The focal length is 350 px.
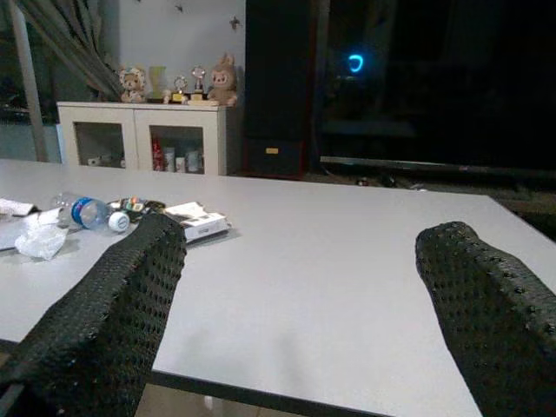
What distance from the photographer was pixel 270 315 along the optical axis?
1.208ft

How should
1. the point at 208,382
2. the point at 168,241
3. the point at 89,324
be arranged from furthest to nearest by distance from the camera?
the point at 208,382 → the point at 168,241 → the point at 89,324

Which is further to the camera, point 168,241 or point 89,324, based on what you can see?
point 168,241

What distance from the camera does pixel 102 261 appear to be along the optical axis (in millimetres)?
70

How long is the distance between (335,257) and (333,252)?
1.6 centimetres

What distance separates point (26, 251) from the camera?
18.32 inches

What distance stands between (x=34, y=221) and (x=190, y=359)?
38.9cm

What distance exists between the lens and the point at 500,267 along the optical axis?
7.2 centimetres

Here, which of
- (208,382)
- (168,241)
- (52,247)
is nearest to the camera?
(168,241)

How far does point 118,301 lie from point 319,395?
0.25 metres

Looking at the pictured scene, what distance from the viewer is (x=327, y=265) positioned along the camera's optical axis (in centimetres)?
47.9

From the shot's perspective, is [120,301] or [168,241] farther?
[168,241]

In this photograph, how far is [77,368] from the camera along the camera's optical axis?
0.05 metres

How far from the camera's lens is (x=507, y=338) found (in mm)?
66

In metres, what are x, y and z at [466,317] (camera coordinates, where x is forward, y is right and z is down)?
(0.080, 0.043, 0.026)

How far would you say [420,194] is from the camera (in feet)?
2.85

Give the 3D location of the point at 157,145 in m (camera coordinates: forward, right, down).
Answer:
(1.483, -0.502, -0.245)

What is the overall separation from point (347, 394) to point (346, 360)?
0.04 m

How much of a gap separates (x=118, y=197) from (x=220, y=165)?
0.70m

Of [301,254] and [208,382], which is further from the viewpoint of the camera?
[301,254]

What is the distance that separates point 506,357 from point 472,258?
2.0cm

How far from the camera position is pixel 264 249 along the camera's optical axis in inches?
20.55

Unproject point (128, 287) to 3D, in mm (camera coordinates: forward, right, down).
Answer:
(65, -27, 16)
